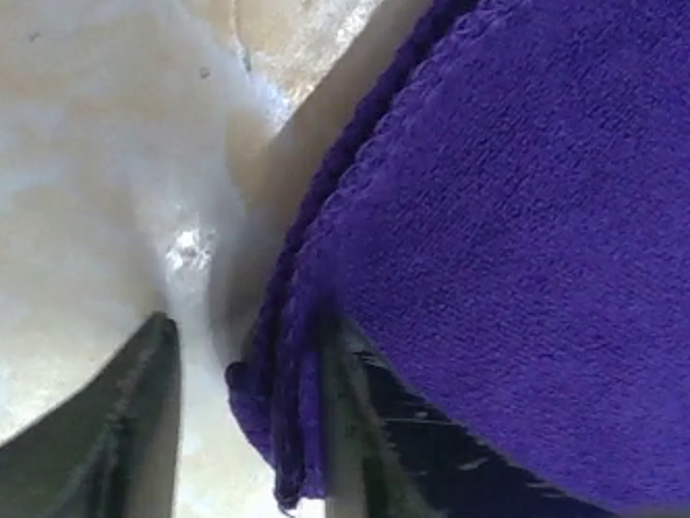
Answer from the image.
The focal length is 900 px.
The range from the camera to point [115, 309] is 143 millimetres.
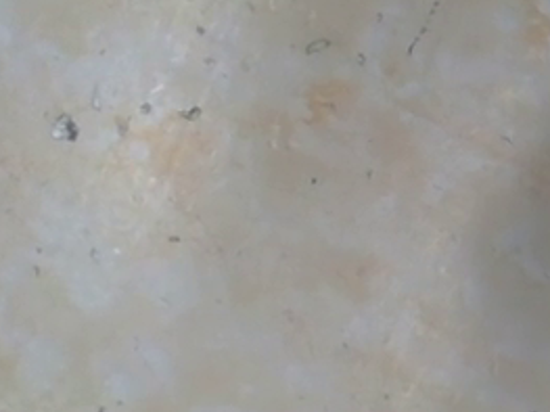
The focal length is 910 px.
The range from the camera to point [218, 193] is 272 millimetres.
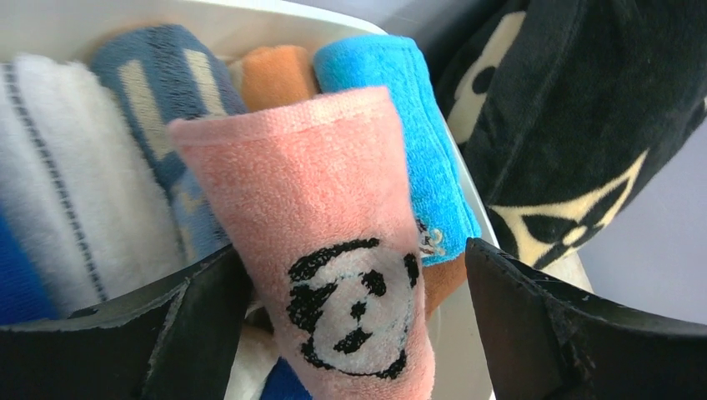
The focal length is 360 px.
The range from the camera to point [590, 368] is 69 millimetres.
